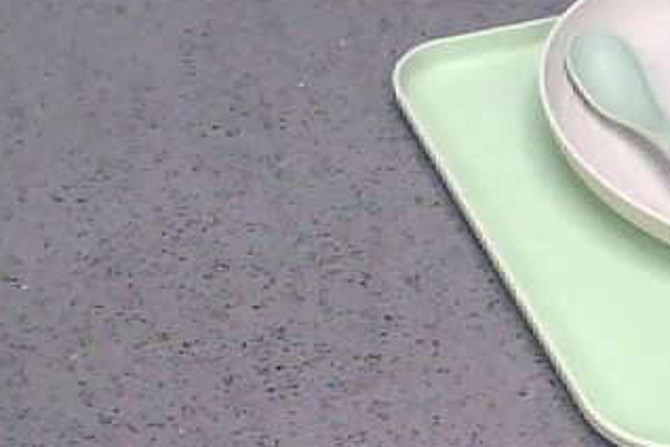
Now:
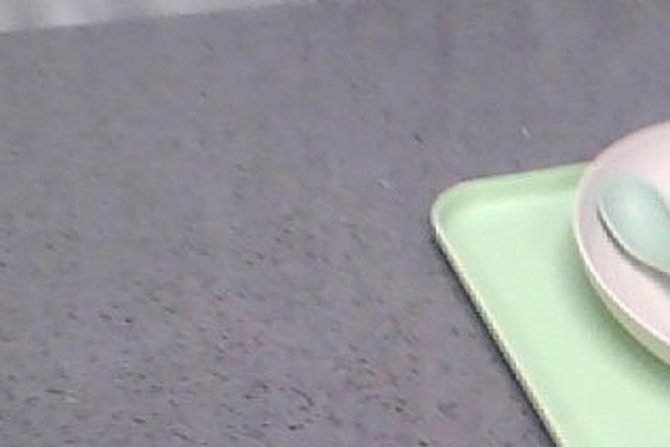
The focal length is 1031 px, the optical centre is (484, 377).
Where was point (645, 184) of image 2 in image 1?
[616, 38]
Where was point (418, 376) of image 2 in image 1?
[381, 248]
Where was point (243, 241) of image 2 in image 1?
[194, 112]
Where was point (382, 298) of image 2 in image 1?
[341, 168]
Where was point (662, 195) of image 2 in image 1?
[630, 44]
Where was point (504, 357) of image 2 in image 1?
[469, 225]
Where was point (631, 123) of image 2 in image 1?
out of view
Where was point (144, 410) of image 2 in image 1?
[102, 294]
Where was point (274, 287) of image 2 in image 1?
[230, 161]
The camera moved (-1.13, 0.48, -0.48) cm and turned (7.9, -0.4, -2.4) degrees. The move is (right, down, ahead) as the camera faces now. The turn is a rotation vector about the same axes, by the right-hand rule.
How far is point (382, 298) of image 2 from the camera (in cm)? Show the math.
In image 1: (341, 168)
Lens distortion: small
With the camera's turn undone = (341, 168) rotated by (-7.9, 0.4, 2.4) degrees = (357, 307)
Shift in x = 357 - 382 = -25 px
Pixels from centre = 357 - 484 = -127 px
Depth = (focal length * move right - pixels from centre * move ahead) / shift = (1031 * (-1.13) - (-127) * (-0.48)) / (-25) = (-1165.03 - 60.96) / (-25) = -1225.99 / (-25) = 49.0 cm
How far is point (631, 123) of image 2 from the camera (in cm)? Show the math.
In image 1: out of view, so can't triangulate
Depth by eye: about 62.8 cm
